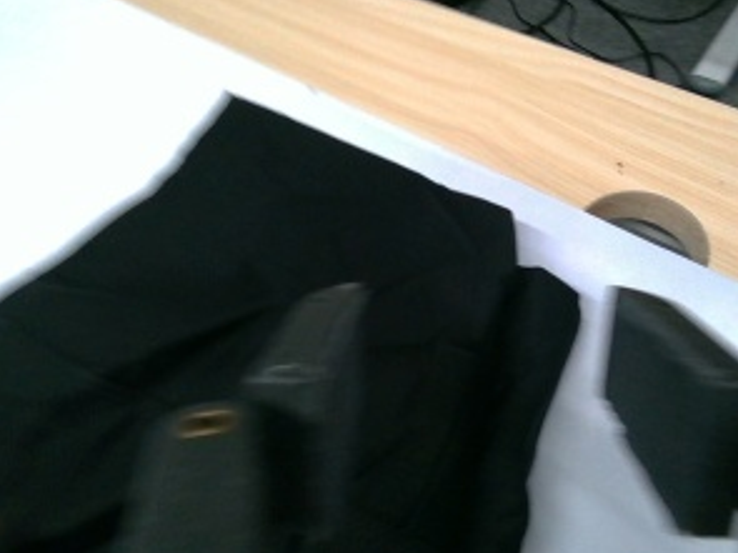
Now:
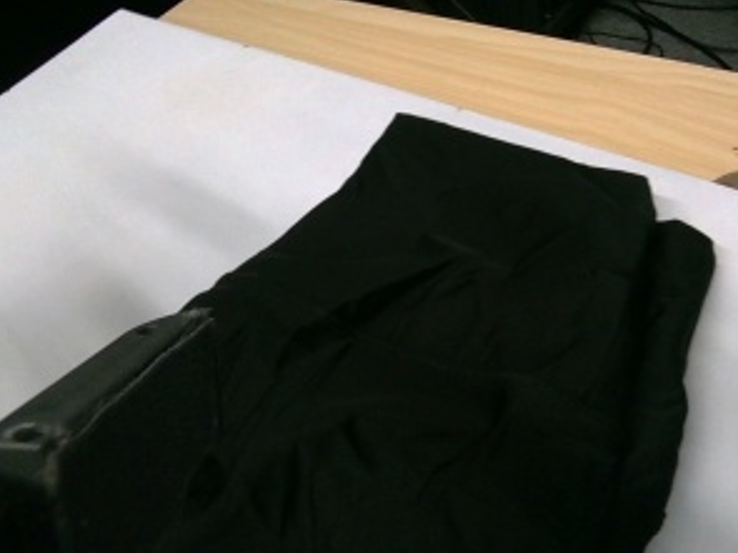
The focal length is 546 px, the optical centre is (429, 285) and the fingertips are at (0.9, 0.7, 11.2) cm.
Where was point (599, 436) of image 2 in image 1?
out of view
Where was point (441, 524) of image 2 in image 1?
out of view
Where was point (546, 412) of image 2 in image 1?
[352, 546]
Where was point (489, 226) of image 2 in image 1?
[322, 260]
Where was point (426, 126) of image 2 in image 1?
[266, 117]
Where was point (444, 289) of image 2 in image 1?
[252, 348]
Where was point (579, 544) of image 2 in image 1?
out of view
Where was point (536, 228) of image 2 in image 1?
[376, 271]
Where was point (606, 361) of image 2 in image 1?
[435, 469]
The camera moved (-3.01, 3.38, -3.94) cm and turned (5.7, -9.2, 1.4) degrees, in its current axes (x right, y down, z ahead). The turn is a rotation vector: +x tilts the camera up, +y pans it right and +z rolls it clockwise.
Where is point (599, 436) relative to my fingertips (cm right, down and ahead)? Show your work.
Same point in image 1: out of view, so can't triangulate
Depth ≈ 15.3 cm
Right of the camera = (x − centre x) × depth / focal length = (599 − 429) × 15.3 / 546 = 4.8 cm
Down from the camera = (y − centre y) × depth / focal length = (436 − 285) × 15.3 / 546 = 4.2 cm
Offset = (right, down, depth) − fingertips = (4.8, 4.2, 15.3) − (0.9, 0.7, 11.2) = (3.9, 3.5, 4.1) cm
Between the fingers? no
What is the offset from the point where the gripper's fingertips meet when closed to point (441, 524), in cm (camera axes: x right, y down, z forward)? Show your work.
Same point in image 1: out of view, so can't triangulate
Depth ≈ 15.6 cm
Right of the camera = (x − centre x) × depth / focal length = (441 − 429) × 15.6 / 546 = 0.3 cm
Down from the camera = (y − centre y) × depth / focal length = (524 − 285) × 15.6 / 546 = 6.8 cm
Offset = (right, down, depth) − fingertips = (0.3, 6.8, 15.6) − (0.9, 0.7, 11.2) = (-0.6, 6.1, 4.4) cm
Between the fingers? no
